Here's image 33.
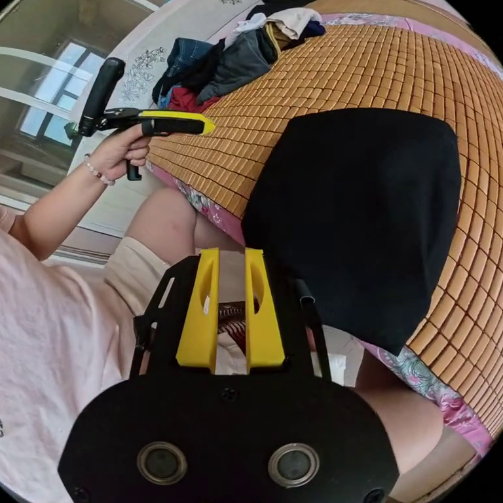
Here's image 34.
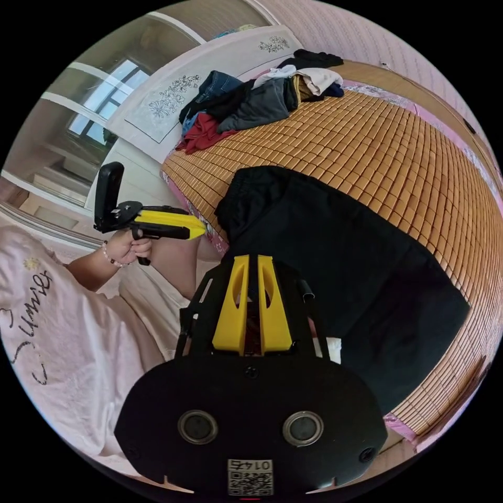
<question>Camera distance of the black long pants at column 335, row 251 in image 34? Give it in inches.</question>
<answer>Depth: 10.2 inches.</answer>
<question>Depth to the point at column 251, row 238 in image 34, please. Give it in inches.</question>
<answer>It's 12.9 inches away.</answer>
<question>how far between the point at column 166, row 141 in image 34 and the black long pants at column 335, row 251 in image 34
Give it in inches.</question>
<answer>roughly 56.2 inches</answer>
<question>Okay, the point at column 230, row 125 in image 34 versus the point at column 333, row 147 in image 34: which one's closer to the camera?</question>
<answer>The point at column 333, row 147 in image 34, it seems.</answer>
